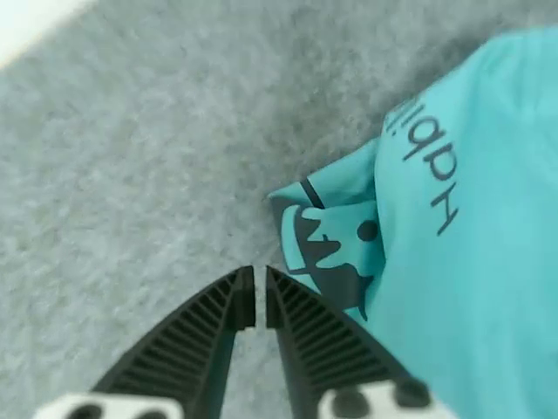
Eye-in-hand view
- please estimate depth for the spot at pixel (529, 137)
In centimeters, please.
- Relative to the camera, the spot at pixel (529, 137) sits at a depth of 18 cm.
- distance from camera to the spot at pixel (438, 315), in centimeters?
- The spot at pixel (438, 315) has a depth from the camera of 17 cm.
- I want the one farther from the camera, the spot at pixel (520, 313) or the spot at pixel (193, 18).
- Of the spot at pixel (520, 313) and the spot at pixel (193, 18), the one sitting further away is the spot at pixel (193, 18).
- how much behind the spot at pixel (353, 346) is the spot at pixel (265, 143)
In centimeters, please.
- Compared with the spot at pixel (353, 346), the spot at pixel (265, 143) is farther from the lens by 13 cm.
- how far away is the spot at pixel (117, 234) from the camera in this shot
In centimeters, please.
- The spot at pixel (117, 234) is at a depth of 22 cm.
